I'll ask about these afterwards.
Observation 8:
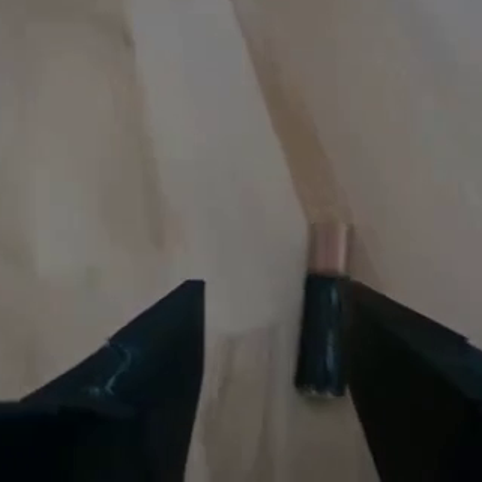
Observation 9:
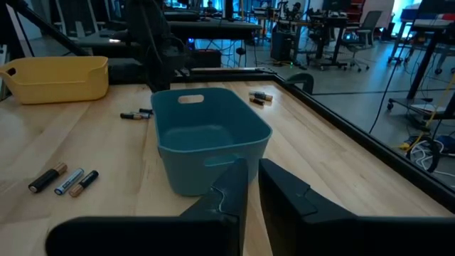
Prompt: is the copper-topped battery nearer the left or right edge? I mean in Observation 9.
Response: left

